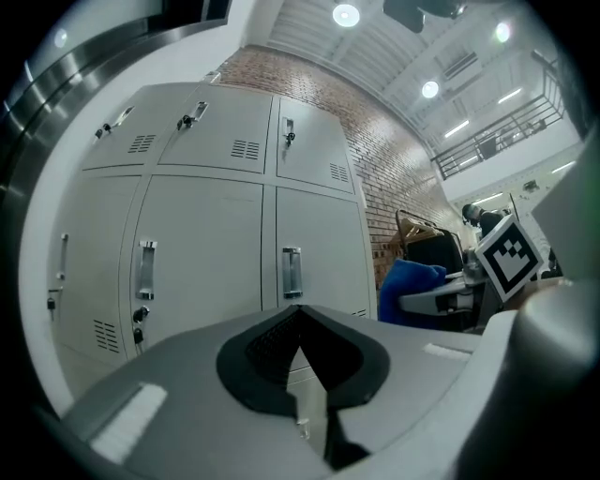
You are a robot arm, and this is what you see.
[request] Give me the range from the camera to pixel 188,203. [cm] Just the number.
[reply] 23.7
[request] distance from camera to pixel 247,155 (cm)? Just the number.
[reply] 31.4
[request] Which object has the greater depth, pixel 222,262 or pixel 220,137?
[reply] pixel 220,137
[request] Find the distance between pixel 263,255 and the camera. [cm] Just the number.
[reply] 27.8
